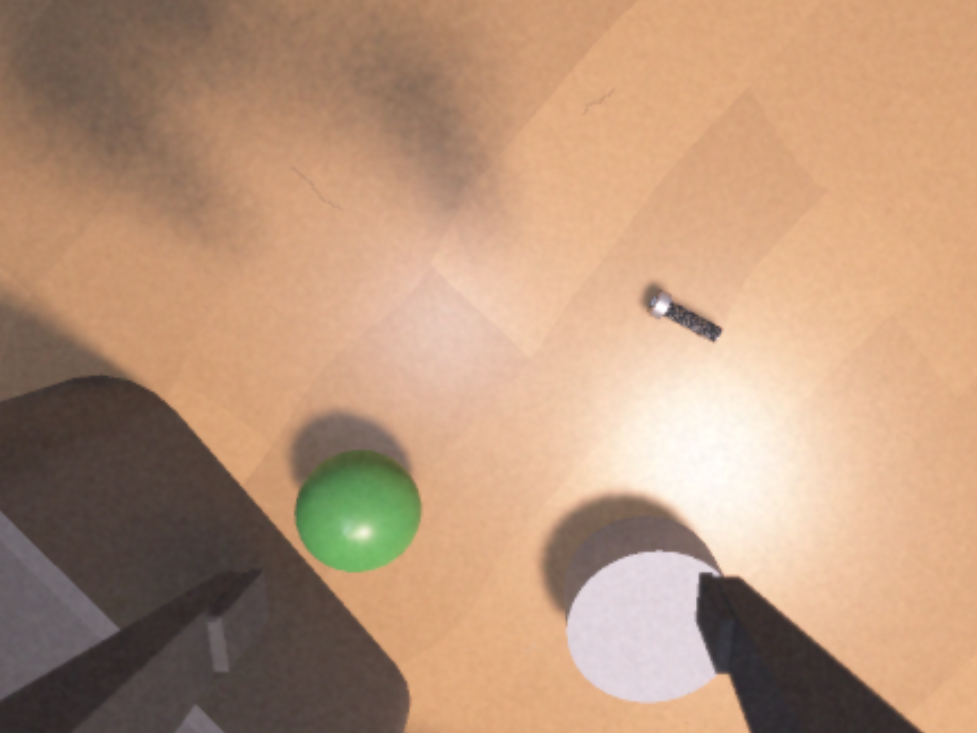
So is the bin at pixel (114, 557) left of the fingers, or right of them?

Left.

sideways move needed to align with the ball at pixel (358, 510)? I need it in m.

0.047 m to the left.

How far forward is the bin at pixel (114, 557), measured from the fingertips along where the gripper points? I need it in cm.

Around 6.3 cm.

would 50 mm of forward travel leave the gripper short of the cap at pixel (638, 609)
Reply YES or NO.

YES.

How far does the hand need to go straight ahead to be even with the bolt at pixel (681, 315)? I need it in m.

Around 0.124 m.

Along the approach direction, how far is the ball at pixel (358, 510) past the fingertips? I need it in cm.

Around 9.2 cm.

